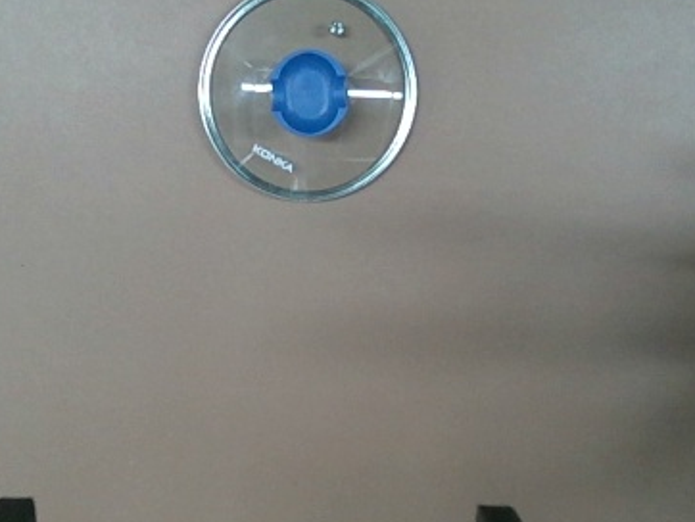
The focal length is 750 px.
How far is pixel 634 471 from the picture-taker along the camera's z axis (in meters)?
0.686

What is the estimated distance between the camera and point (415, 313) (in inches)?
25.29

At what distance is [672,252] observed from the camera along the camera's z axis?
648mm

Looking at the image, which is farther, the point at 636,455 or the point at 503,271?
the point at 636,455

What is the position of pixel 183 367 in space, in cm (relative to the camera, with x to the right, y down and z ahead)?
(-14.2, 9.2, 63.7)

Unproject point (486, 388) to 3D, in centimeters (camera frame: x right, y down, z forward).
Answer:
(12.1, 11.2, 66.1)

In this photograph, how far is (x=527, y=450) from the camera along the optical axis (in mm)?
675

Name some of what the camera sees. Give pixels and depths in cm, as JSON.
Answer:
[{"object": "lid", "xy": [306, 93], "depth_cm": 54.6}]

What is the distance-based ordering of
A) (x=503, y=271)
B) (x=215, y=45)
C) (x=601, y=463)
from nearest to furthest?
(x=215, y=45)
(x=503, y=271)
(x=601, y=463)

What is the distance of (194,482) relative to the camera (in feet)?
2.160

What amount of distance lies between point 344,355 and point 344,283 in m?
0.065

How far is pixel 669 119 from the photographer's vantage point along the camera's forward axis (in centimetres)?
62.6

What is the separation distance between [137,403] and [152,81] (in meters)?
0.275

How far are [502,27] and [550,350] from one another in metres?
0.275

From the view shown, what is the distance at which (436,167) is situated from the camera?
0.620 m

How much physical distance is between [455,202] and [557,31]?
0.157 m

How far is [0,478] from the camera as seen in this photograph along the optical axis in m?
0.645
